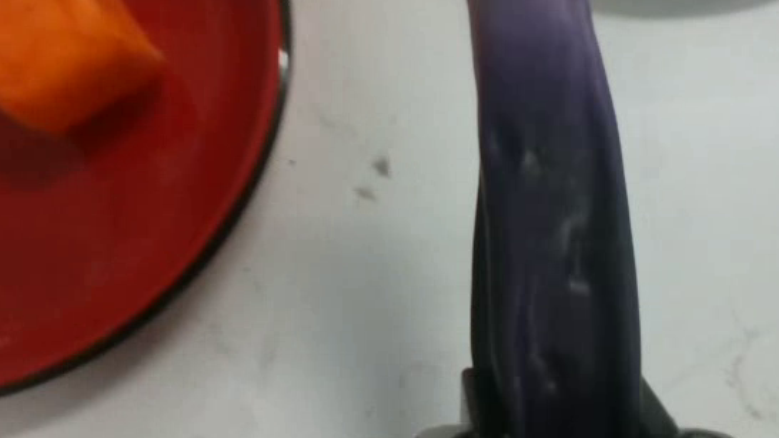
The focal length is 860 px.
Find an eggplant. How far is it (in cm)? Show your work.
Pixel: (552, 278)
Endpoints: (486, 239), (629, 228)
Span in pixels = sqrt((629 - 486)^2 + (239 - 228)^2) = 143 px
Real span ≈ 2.5 cm
Depth = focal length * real span / span in pixels = 860 * 2.5 / 143 = 15.0 cm
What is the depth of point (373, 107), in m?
0.32
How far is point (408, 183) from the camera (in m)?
0.32
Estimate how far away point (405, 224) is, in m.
0.31
